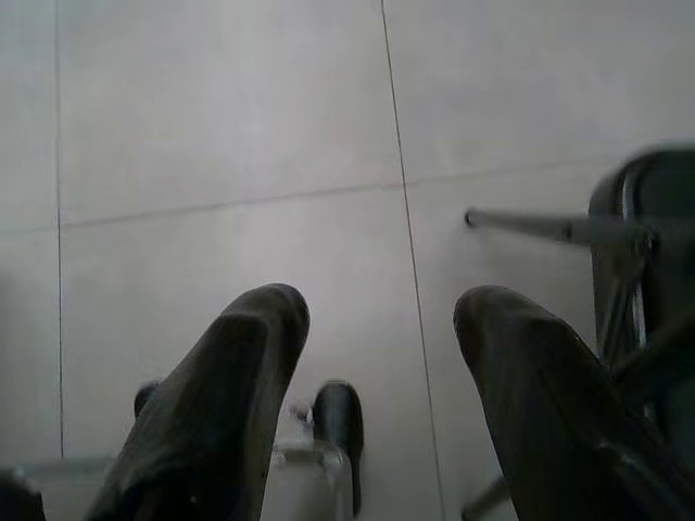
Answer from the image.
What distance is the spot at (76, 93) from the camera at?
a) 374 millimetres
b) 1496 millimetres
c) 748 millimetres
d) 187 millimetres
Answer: c) 748 millimetres
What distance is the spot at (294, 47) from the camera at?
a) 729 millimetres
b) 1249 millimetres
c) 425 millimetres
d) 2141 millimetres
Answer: a) 729 millimetres
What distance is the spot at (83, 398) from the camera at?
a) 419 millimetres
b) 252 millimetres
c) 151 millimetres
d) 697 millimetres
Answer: d) 697 millimetres
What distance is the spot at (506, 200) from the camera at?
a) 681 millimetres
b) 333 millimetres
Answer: a) 681 millimetres
